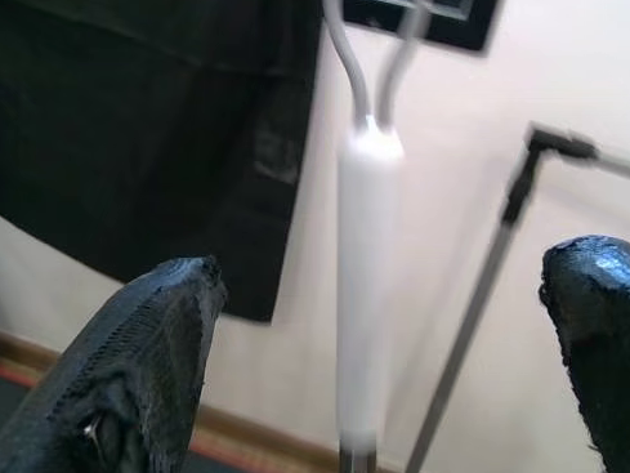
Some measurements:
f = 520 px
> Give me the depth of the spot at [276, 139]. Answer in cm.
Around 70.7 centimetres
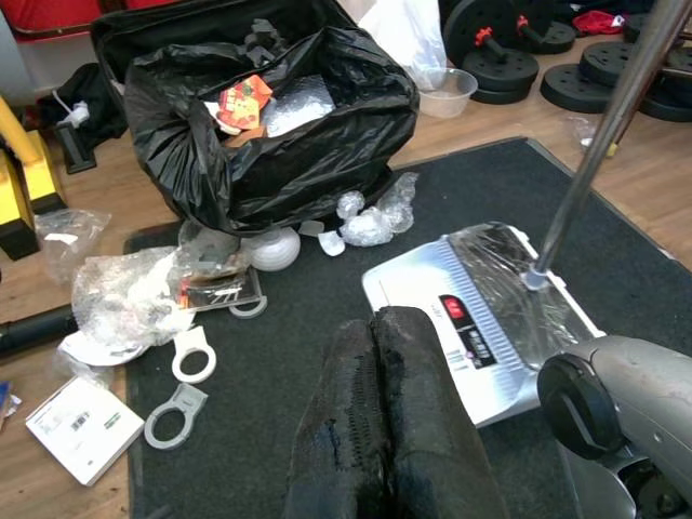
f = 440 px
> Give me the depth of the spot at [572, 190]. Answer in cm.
Around 41.8 centimetres
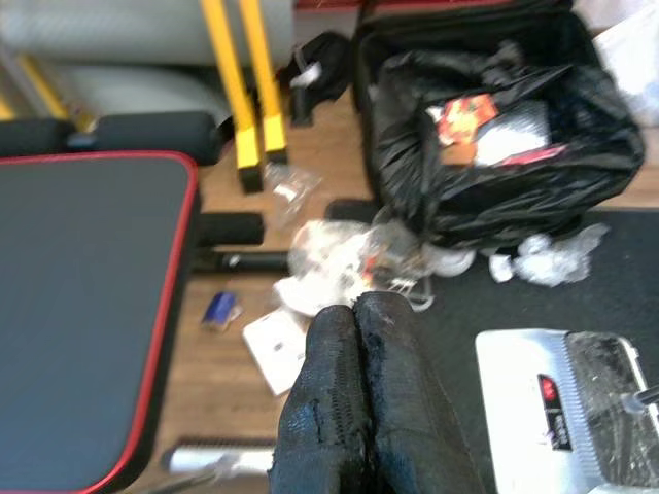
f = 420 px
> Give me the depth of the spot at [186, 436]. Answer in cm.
Around 70.1 centimetres
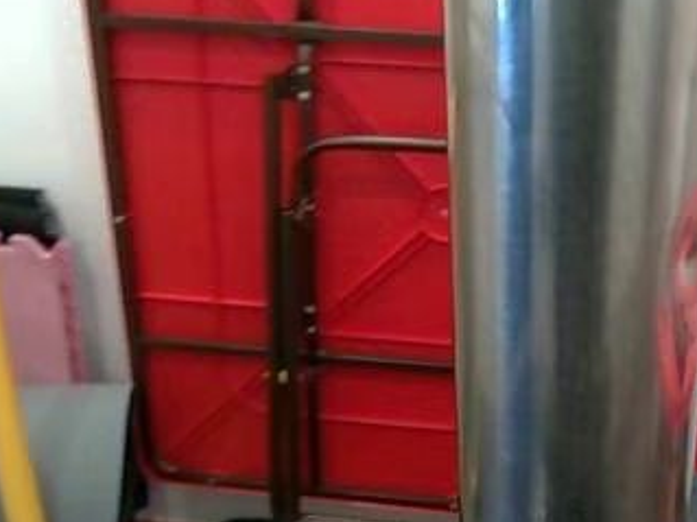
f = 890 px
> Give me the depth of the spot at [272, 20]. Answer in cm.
Around 109.2 centimetres
